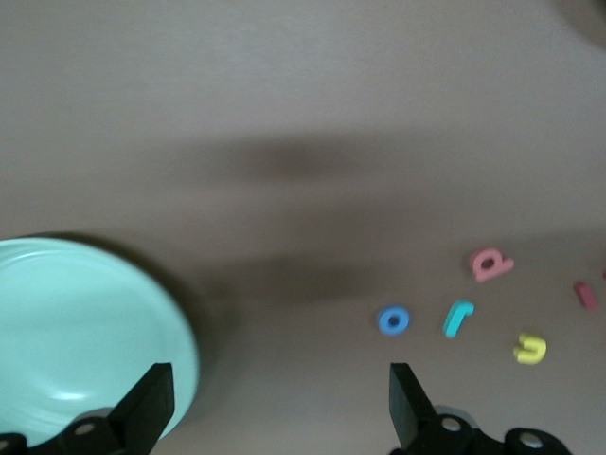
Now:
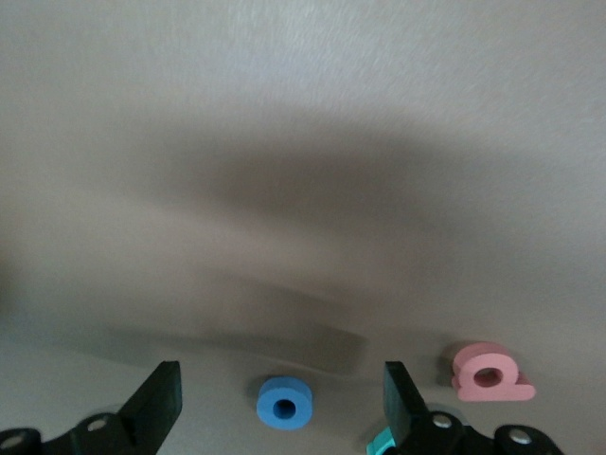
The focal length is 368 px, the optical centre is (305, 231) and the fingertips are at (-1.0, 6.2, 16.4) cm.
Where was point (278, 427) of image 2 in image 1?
[392, 333]
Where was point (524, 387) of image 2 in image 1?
[507, 261]
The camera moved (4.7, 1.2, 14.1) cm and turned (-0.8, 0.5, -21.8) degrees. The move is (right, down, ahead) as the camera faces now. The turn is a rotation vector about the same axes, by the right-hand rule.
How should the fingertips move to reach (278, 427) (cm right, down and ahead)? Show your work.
Match in image 1: (392, 333)
Lens distortion: small
With the camera's turn undone = (392, 333) rotated by (0.8, -0.5, 21.8) degrees = (345, 352)
Disparity in y = 352 − 427 = -75 px
Pixels from centre = 352 − 231 = 121 px
Depth = (focal length × move down − pixels from centre × move ahead) / disparity = (368 × 1.2 − 121 × 14.1) / (-75) = (441.6 − 1706.1) / (-75) = -1264.5 / (-75) = 16.9 cm
Right of the camera = (x − centre x) × depth / focal length = (278 − 305) × 16.9 / 368 = -1.2 cm
Down from the camera = (y − centre y) × depth / focal length = (427 − 231) × 16.9 / 368 = 9.0 cm
Offset = (right, down, depth) − fingertips = (-1.2, 9.0, 16.9) − (-1.0, 6.2, 16.4) = (-0.2, 2.8, 0.5) cm
Would closing now pinch that exact spot? no
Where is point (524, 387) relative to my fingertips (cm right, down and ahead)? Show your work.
Match in image 1: (507, 261)
Lens distortion: small
With the camera's turn undone = (507, 261) rotated by (0.8, -0.5, 21.8) degrees = (478, 328)
Disparity in y = 328 − 387 = -59 px
Pixels from centre = 328 − 231 = 97 px
Depth = (focal length × move down − pixels from centre × move ahead) / disparity = (368 × 1.2 − 97 × 14.1) / (-59) = (441.6 − 1367.7) / (-59) = -926.1 / (-59) = 15.7 cm
Right of the camera = (x − centre x) × depth / focal length = (524 − 305) × 15.7 / 368 = 9.3 cm
Down from the camera = (y − centre y) × depth / focal length = (387 − 231) × 15.7 / 368 = 6.7 cm
Offset = (right, down, depth) − fingertips = (9.3, 6.7, 15.7) − (-1.0, 6.2, 16.4) = (10.3, 0.5, -0.7) cm
Would closing now pinch that exact spot? no
